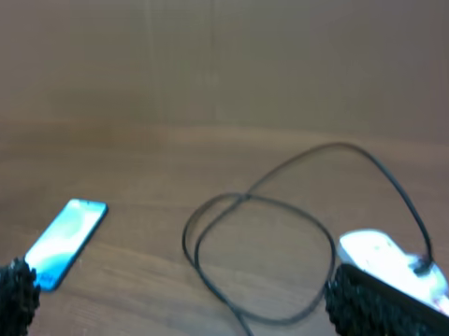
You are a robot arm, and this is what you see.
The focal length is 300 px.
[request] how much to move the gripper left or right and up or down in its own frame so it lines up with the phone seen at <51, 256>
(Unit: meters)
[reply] It's 0.193 meters to the left and 0.221 meters down.
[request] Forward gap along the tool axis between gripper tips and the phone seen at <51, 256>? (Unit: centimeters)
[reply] About 26.2 centimeters.
